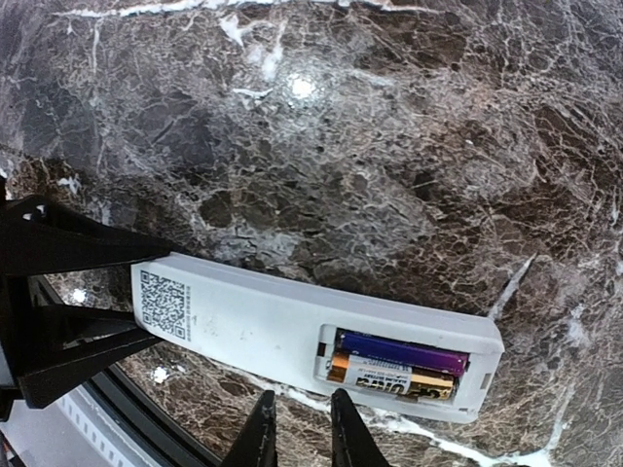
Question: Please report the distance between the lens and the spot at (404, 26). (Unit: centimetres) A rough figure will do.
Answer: 10

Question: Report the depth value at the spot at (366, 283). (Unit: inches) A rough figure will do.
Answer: 5

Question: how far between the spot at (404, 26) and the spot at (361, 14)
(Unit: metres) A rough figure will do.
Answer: 0.02

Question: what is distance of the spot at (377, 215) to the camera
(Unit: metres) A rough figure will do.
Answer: 0.12

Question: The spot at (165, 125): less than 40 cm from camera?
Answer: yes

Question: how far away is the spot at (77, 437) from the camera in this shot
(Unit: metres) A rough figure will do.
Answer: 0.22

